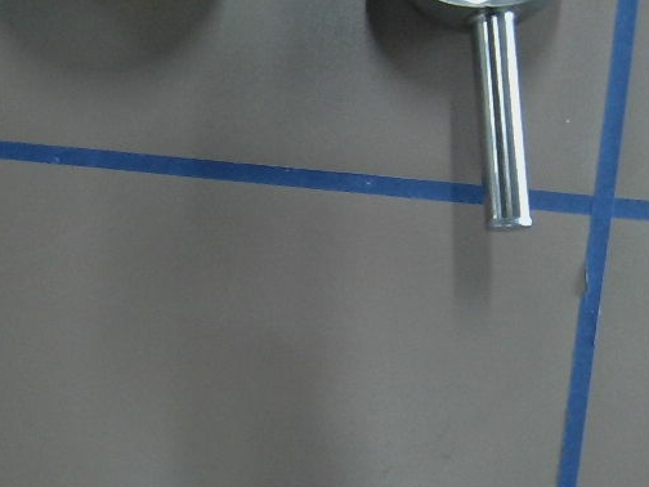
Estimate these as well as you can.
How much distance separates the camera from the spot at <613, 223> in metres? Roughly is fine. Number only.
0.31

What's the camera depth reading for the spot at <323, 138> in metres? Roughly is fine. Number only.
0.31

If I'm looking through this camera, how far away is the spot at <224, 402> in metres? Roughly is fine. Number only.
0.32

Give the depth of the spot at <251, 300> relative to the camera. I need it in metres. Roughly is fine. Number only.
0.32

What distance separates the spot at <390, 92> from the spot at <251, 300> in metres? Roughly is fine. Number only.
0.13

